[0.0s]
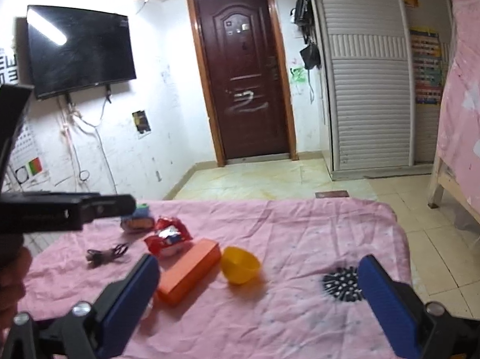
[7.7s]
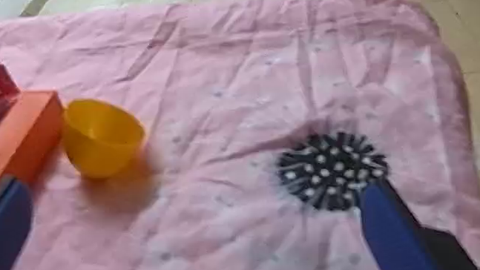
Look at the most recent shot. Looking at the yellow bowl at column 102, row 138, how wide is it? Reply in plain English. It measures about 4.2 cm.
